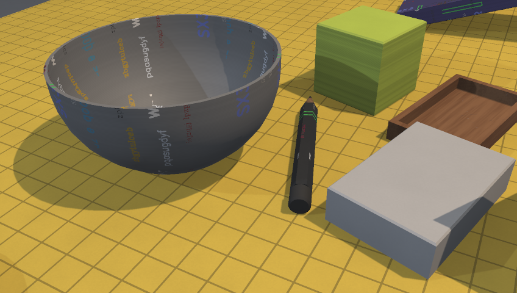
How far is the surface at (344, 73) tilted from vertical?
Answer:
~0 deg
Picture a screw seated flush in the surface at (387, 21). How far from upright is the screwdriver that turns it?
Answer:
~0 deg
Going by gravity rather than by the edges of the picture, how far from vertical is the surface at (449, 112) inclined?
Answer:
~90 deg
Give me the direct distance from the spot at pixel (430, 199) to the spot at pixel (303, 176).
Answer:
~6.1 cm
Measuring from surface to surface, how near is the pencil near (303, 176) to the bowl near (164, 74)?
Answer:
~2.4 cm
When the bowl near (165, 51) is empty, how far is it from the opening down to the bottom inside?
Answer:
~5.6 cm
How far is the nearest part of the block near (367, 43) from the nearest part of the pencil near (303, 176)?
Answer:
~1.4 cm
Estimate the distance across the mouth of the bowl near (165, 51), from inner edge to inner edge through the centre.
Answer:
~11.4 cm
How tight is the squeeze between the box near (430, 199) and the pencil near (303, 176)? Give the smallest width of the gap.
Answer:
~0.8 cm
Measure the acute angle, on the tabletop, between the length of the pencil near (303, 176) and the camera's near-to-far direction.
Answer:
~9 deg
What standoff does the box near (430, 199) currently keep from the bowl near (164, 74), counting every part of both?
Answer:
~4.6 cm
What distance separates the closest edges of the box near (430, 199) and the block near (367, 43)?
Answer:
~4.1 cm
